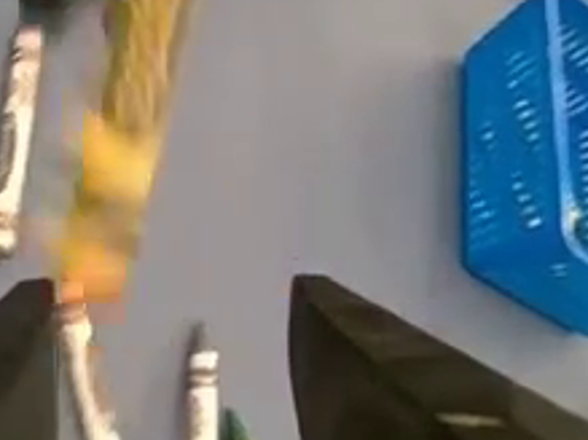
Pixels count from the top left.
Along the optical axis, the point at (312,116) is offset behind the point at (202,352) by 9 centimetres.
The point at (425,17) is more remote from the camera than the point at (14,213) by 21 centimetres.
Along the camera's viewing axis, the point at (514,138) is 41 centimetres out.
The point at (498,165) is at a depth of 42 centimetres.
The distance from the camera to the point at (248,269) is 32 centimetres.
